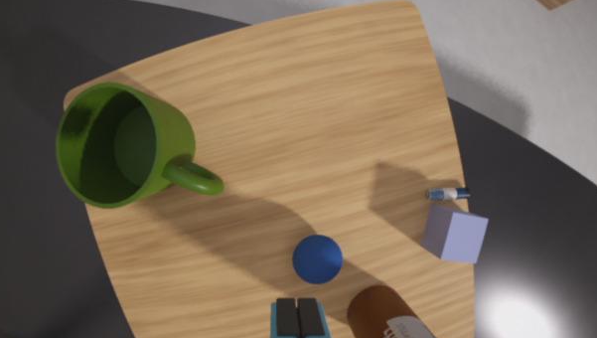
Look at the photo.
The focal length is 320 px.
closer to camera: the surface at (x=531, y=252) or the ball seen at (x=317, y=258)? The closer one is the ball seen at (x=317, y=258).
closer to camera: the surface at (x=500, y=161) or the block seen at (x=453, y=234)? The closer one is the block seen at (x=453, y=234).
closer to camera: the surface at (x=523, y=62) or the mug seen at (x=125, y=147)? The closer one is the mug seen at (x=125, y=147).
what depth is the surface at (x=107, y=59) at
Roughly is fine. 237 millimetres from the camera.
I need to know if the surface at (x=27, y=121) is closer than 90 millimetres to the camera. no
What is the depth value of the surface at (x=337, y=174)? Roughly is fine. 260 millimetres, roughly.
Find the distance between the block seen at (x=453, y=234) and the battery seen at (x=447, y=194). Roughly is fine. ~41 millimetres
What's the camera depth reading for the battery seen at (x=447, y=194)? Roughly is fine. Looks like 260 millimetres.
